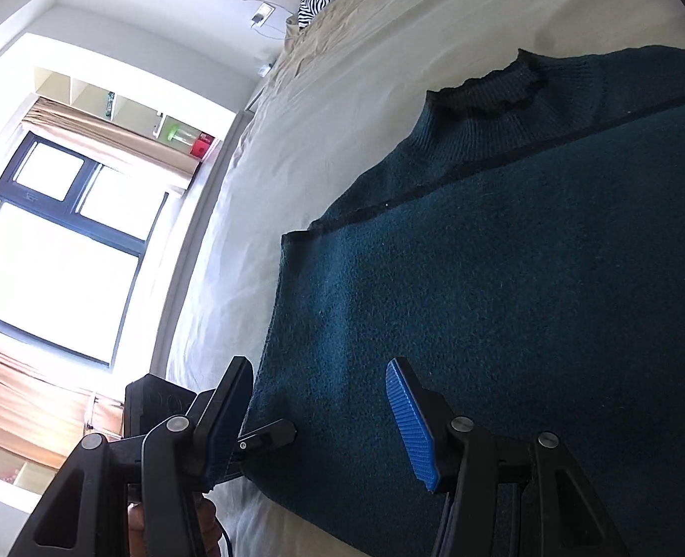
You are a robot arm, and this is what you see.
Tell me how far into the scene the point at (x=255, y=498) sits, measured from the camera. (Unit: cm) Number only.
25.4

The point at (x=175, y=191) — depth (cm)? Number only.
239.1

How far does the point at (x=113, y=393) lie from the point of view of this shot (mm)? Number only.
1785

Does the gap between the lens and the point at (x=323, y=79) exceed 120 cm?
no

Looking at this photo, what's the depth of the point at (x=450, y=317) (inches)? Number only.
6.8

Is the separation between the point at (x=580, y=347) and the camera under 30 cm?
yes

